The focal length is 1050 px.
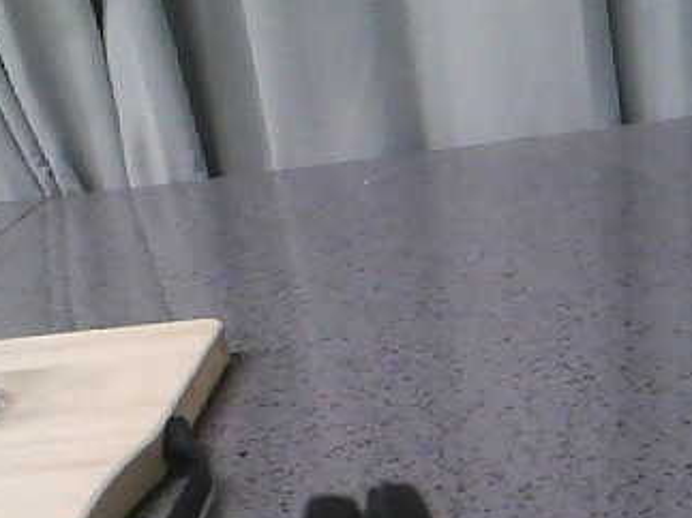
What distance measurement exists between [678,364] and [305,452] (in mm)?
137

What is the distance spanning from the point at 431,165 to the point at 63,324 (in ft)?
0.935

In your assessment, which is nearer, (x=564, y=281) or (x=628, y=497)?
(x=628, y=497)

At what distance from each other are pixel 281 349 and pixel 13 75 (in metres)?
0.403

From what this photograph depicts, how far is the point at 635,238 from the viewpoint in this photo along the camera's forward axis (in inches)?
19.94

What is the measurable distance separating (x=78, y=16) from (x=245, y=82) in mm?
126

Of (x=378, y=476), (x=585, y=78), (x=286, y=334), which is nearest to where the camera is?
(x=378, y=476)

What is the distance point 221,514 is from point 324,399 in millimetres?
77

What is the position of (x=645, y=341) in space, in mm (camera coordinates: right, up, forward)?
(114, -31, 396)

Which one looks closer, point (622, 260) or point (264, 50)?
point (622, 260)

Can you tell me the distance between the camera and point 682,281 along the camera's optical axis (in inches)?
17.51

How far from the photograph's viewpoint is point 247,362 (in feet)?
1.434

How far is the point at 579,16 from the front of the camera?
0.697 meters

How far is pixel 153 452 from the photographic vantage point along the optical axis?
345mm

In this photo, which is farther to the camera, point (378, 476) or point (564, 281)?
point (564, 281)

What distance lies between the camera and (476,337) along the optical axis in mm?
426

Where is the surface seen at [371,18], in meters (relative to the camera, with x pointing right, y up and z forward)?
(0.018, 0.166, 0.729)

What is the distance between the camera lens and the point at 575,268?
48.2 centimetres

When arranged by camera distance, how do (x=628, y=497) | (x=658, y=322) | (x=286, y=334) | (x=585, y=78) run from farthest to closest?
(x=585, y=78)
(x=286, y=334)
(x=658, y=322)
(x=628, y=497)

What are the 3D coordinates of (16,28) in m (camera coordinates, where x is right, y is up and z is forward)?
(-0.228, 0.159, 0.739)

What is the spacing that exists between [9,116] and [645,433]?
1.893 ft

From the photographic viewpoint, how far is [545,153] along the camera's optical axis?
27.04 inches

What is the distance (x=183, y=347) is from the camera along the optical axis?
16.30 inches
